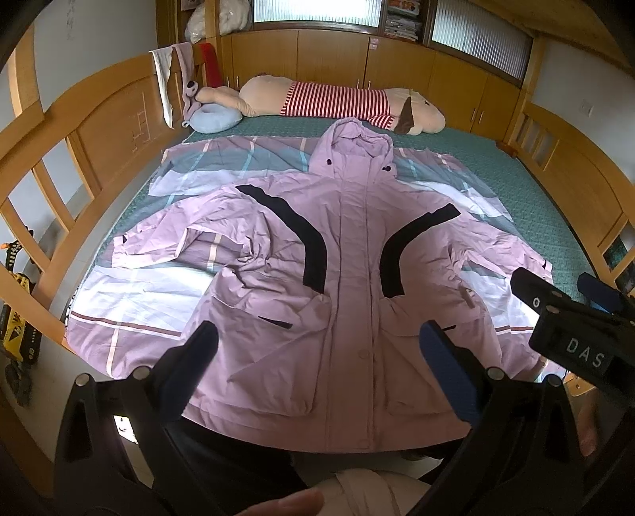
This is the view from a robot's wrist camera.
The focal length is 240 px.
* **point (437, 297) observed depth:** 16 in
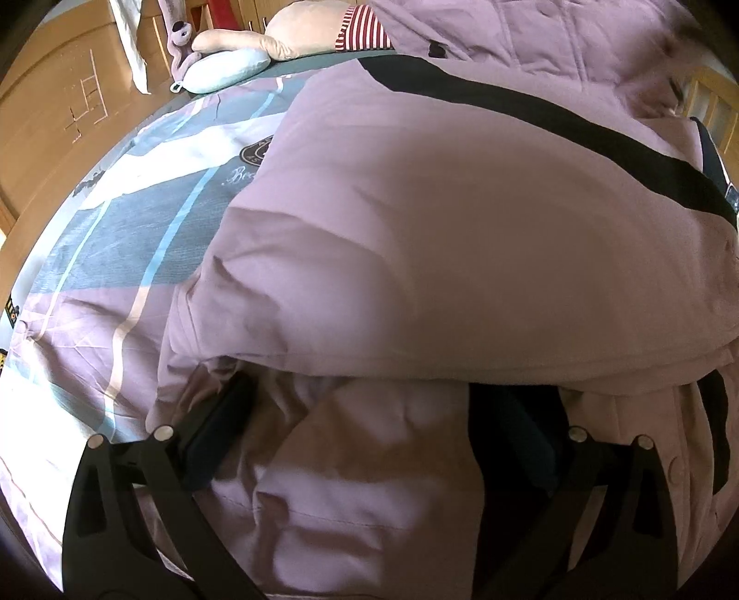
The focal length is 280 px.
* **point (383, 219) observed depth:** 4 in
